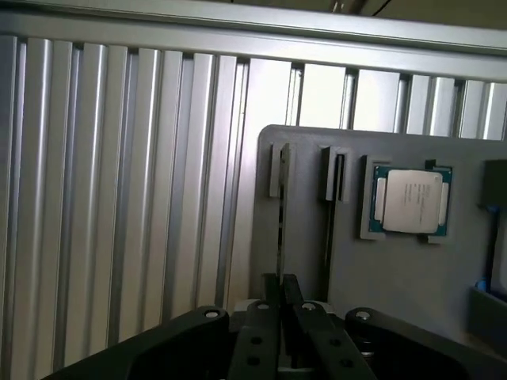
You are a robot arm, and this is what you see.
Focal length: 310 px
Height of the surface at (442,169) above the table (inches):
0.7
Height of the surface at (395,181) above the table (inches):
0.9
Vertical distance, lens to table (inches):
9.0
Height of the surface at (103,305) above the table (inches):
0.0
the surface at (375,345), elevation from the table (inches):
5.3
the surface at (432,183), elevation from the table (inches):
0.9
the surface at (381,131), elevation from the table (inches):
0.0
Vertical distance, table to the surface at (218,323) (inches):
5.2
